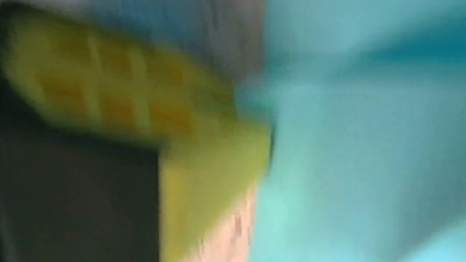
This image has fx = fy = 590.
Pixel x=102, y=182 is 5.2 centimetres above the work surface.
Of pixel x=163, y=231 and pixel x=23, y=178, pixel x=163, y=231 is lower.
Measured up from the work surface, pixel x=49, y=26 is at 4.3 centimetres.
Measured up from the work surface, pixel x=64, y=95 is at 5.0 centimetres.
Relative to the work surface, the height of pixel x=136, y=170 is 4.7 centimetres.
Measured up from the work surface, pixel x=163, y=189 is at 4.2 centimetres.
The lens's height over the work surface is 11.5 centimetres.
